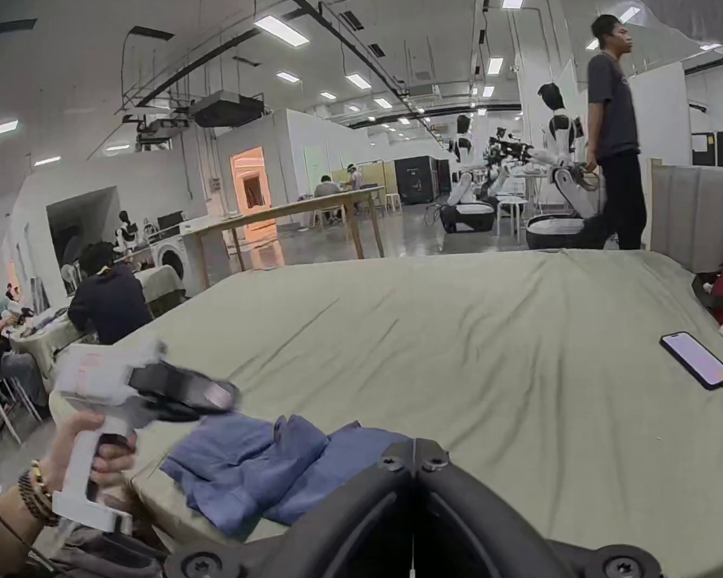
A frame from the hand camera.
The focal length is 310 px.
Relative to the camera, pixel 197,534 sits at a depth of 10.0 inches.
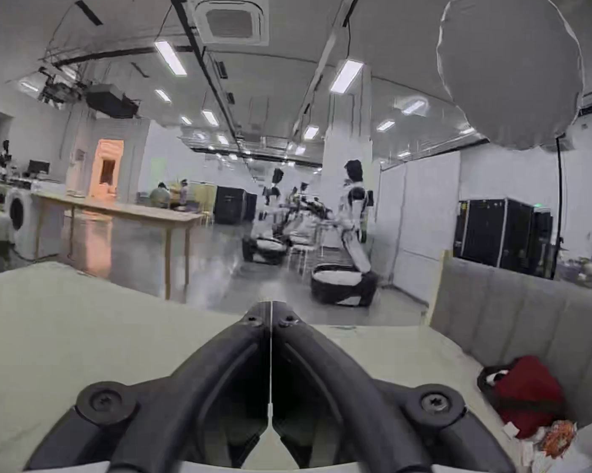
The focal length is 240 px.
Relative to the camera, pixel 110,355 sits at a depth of 18.8 inches.
